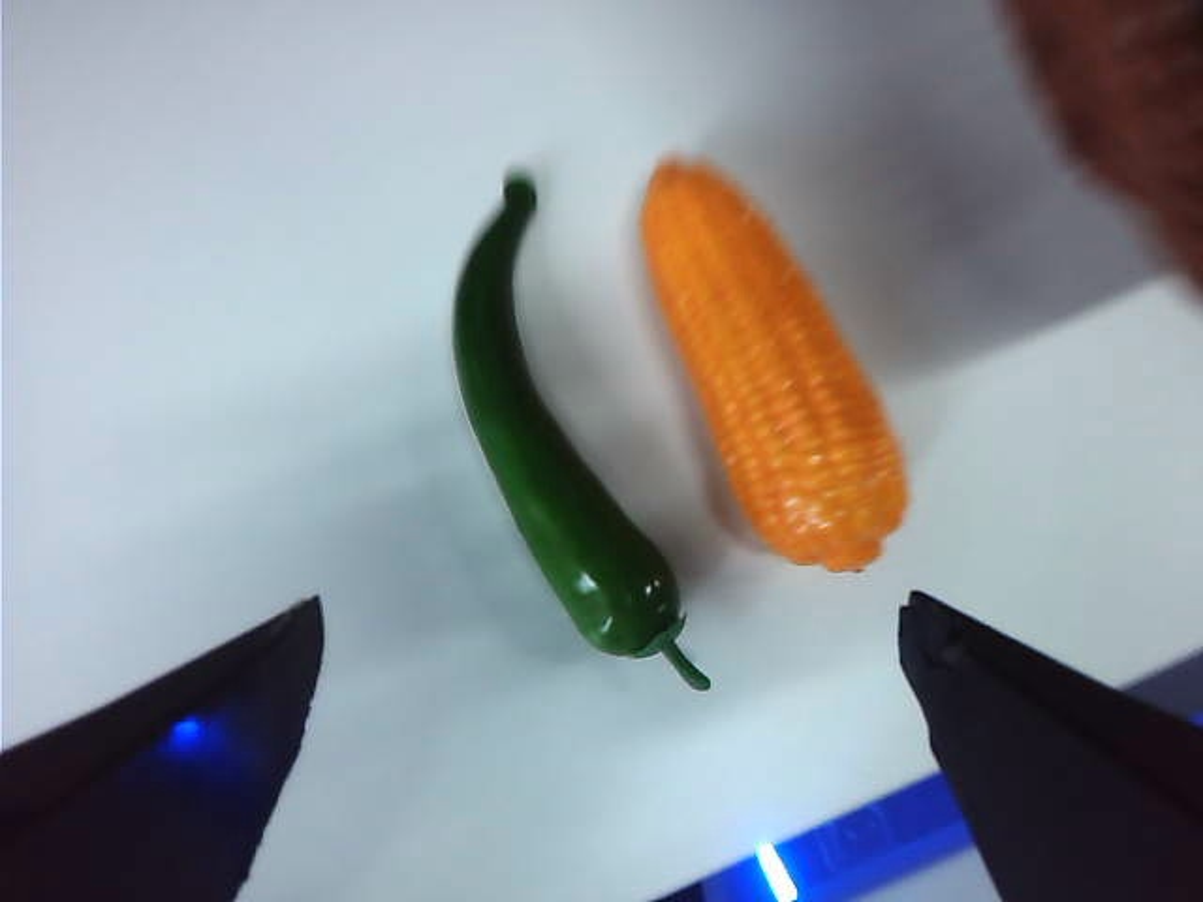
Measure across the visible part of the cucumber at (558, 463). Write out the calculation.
True size ≈ 14.1 cm
Edge pixels: (478, 236), (627, 656)
Size in the image = √((627 - 478)² + (656 - 236)²) = 446 px
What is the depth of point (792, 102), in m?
0.303
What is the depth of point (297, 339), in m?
0.286
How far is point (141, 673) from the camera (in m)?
0.265
